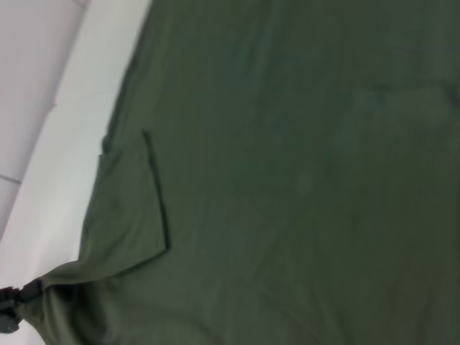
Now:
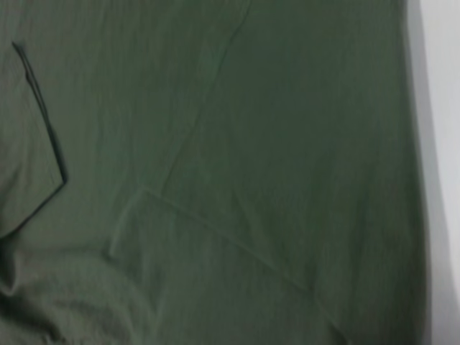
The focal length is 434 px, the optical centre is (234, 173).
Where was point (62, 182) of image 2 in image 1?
[165, 249]
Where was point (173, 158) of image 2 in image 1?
[262, 250]
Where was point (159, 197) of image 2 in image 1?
[245, 279]
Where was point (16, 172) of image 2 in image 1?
[126, 233]
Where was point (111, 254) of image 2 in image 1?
[197, 318]
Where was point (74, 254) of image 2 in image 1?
[165, 312]
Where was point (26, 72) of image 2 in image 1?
[150, 155]
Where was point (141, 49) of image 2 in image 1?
[248, 158]
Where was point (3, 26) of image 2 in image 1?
[136, 114]
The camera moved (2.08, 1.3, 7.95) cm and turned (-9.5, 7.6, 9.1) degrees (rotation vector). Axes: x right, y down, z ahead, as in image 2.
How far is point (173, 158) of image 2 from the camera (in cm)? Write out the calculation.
Match in image 1: (262, 250)
Lens distortion: small
With the camera's turn undone = (262, 250) rotated by (9.5, -7.6, -9.1) degrees = (210, 177)
Parallax in x = 210 - 173 = 37 px
Pixels from centre = 210 - 234 = -24 px
Depth = (focal length · move right - pixels from centre · move ahead) / parallax = (434 · 2.08 - (-24) · 7.95) / 37 = (902.72 - (-190.8)) / 37 = 1093.52 / 37 = 29.6 cm
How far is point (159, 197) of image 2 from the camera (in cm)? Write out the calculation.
Match in image 1: (245, 279)
Lens distortion: small
With the camera's turn undone = (245, 279) rotated by (9.5, -7.6, -9.1) degrees = (198, 207)
Parallax in x = 198 - 159 = 39 px
Pixels from centre = 198 - 234 = -36 px
Depth = (focal length · move right - pixels from centre · move ahead) / parallax = (434 · 2.08 - (-36) · 7.95) / 39 = (902.72 - (-286.2)) / 39 = 1188.92 / 39 = 30.5 cm
